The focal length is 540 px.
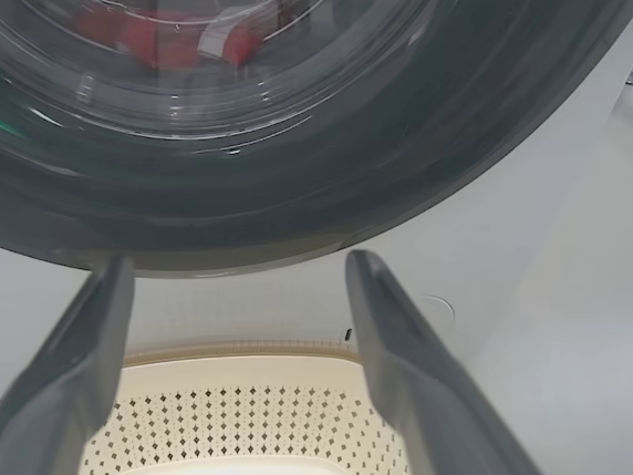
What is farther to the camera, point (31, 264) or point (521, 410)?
point (521, 410)

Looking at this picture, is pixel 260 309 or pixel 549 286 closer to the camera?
pixel 260 309

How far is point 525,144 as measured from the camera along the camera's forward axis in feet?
1.145

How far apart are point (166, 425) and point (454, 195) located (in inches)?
10.67

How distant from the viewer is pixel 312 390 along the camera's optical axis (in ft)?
1.318

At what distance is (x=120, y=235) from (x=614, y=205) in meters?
0.872

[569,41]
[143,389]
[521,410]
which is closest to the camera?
[569,41]

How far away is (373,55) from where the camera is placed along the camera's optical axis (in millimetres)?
301

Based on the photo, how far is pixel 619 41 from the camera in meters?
0.299

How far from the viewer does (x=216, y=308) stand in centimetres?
41.2

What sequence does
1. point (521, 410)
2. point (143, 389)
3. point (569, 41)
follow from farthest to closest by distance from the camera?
point (521, 410) > point (143, 389) > point (569, 41)

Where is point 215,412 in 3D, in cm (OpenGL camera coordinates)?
(-7.7, -13.4, -41.4)

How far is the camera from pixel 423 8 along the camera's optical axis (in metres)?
0.294

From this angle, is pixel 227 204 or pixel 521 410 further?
pixel 521 410

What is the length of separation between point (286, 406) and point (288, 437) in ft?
0.110

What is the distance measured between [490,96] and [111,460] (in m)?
0.366

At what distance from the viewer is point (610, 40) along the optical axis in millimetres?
288

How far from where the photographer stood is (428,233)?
0.395 metres

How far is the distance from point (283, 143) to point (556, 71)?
0.476 feet

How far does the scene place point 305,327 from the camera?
0.457m

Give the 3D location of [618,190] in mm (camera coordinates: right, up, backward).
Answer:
(503, 80, -979)

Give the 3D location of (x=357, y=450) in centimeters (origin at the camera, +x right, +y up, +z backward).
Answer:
(2.9, -15.1, -40.0)

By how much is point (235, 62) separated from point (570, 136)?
0.208 meters
